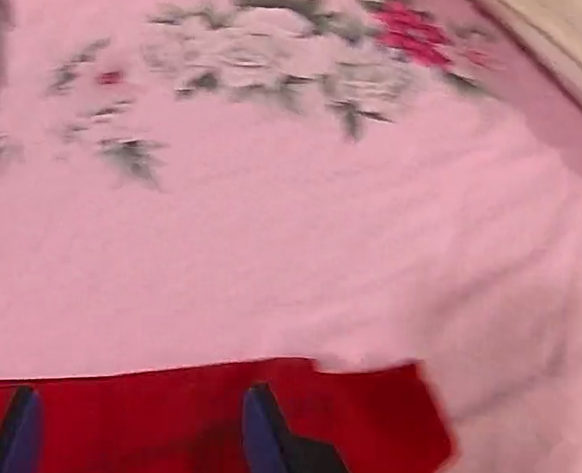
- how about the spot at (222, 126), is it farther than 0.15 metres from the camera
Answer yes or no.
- yes
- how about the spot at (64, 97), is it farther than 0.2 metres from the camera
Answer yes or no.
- yes
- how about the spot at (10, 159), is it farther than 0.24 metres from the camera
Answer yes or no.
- yes
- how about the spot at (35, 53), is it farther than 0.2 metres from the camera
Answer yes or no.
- yes
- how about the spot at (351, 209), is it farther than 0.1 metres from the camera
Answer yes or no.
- yes
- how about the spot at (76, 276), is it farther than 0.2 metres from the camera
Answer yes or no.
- yes
